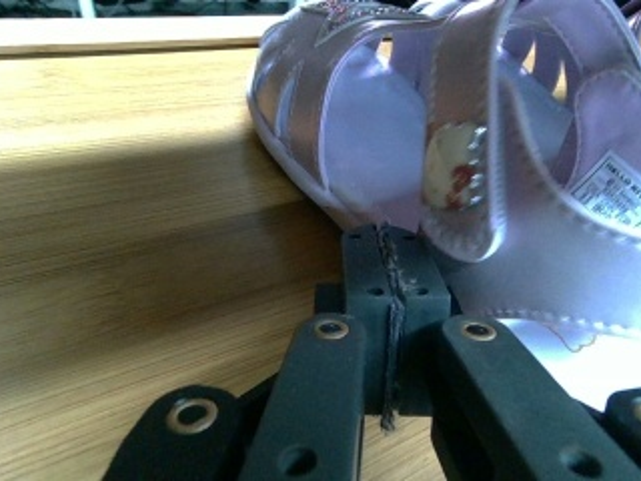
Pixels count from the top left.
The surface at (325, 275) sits 12.5 cm from the camera.
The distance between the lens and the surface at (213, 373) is 10.1 cm.
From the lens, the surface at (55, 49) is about 17.1 cm away.
